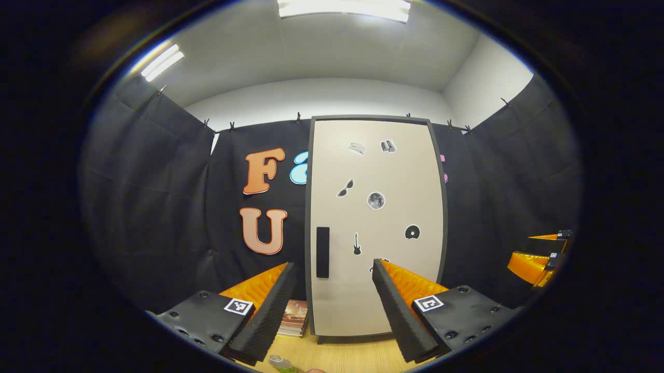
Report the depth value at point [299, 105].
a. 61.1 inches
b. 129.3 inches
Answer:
a. 61.1 inches
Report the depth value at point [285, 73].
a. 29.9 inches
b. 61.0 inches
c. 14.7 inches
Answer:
b. 61.0 inches
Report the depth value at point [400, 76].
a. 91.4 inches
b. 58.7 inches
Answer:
b. 58.7 inches
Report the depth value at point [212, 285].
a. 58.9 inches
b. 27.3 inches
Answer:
b. 27.3 inches
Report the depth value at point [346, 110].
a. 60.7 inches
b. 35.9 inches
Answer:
a. 60.7 inches
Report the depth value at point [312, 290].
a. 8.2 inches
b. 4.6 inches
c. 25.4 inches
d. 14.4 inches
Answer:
d. 14.4 inches
